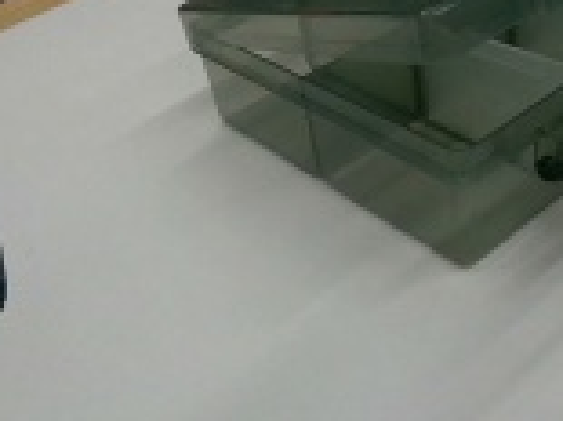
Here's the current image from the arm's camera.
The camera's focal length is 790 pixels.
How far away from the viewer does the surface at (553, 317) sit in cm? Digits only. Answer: 20.0
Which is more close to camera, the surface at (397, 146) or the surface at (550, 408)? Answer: surface at (550, 408)
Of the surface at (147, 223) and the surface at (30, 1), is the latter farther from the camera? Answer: Yes.
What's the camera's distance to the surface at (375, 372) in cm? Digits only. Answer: 19.7
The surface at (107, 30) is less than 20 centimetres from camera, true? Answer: No.
